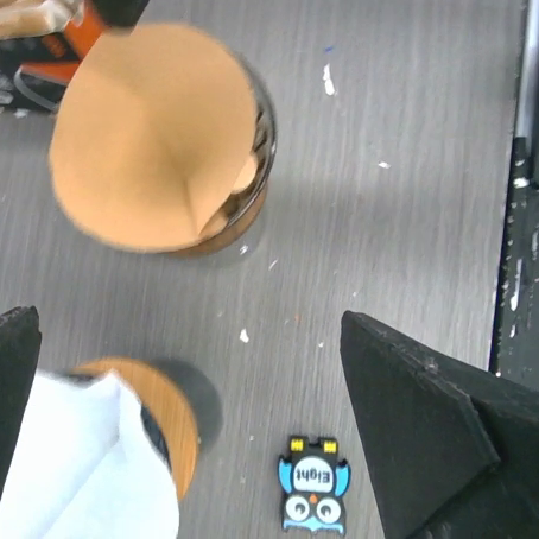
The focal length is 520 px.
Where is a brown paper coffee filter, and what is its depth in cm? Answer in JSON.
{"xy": [157, 116], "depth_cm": 25.2}
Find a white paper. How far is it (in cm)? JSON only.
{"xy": [90, 488], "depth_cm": 21.9}
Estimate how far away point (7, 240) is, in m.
0.481
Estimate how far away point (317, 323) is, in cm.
42.4
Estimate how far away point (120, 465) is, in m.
0.218
